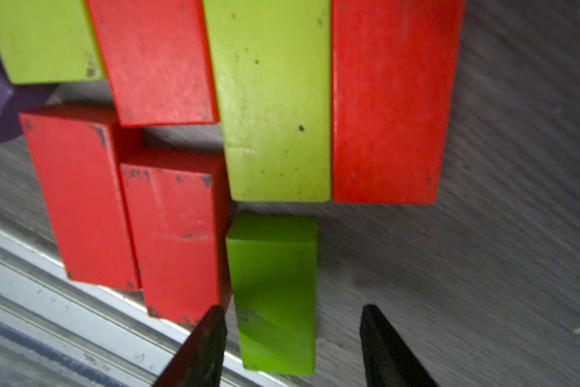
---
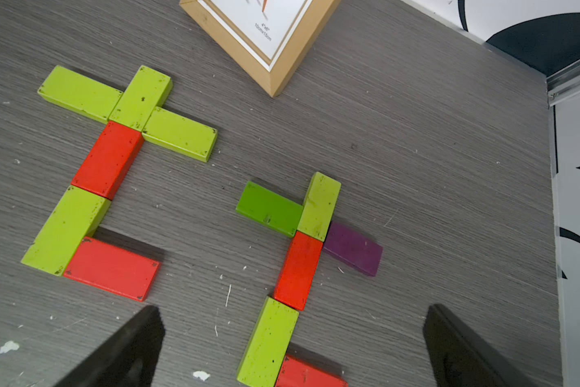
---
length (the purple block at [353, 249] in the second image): 58 millimeters
